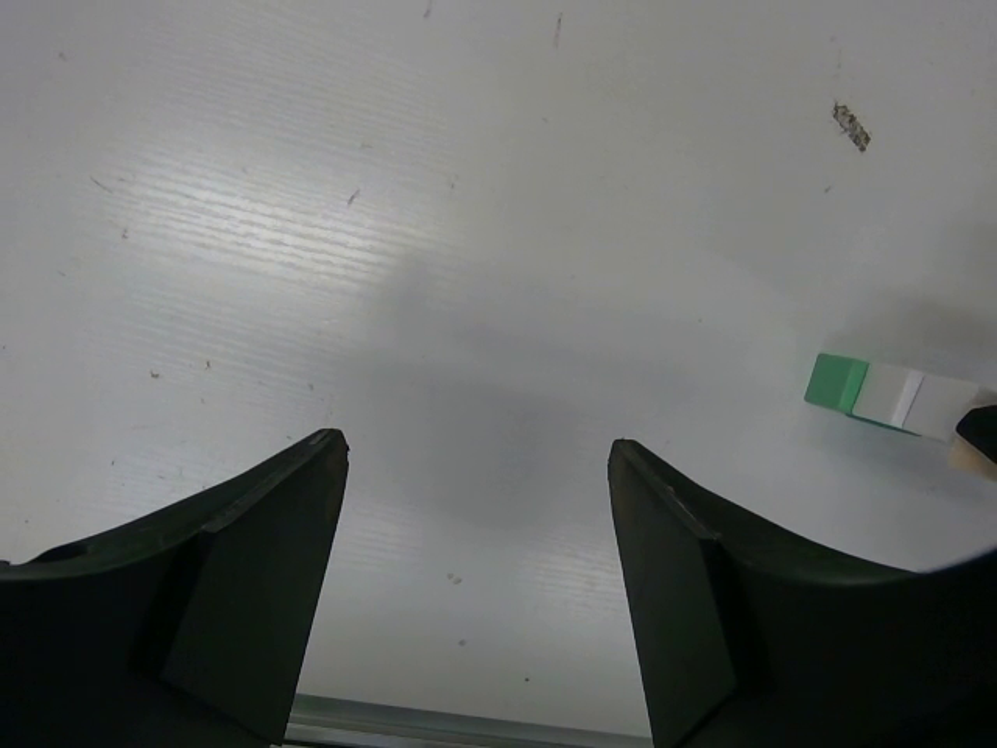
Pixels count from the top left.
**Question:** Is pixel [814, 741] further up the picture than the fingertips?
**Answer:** no

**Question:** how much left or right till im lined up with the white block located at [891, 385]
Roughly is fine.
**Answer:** 21 centimeters right

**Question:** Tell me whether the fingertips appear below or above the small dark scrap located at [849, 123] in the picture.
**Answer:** below

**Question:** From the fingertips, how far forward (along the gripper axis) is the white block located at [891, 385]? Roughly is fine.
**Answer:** 12 centimeters

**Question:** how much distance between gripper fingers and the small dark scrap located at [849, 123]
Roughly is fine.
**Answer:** 32 centimeters

